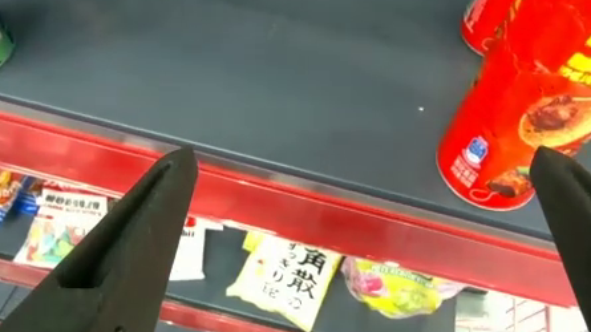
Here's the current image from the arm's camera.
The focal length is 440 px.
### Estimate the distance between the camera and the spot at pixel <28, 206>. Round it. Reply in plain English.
The camera is 70 cm from the spot at pixel <28, 206>.

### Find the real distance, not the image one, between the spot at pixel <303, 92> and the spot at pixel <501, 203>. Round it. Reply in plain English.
It comes to 15 cm.

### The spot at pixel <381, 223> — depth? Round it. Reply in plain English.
Its depth is about 26 cm.

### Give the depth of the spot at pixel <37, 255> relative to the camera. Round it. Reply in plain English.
That's 66 cm.

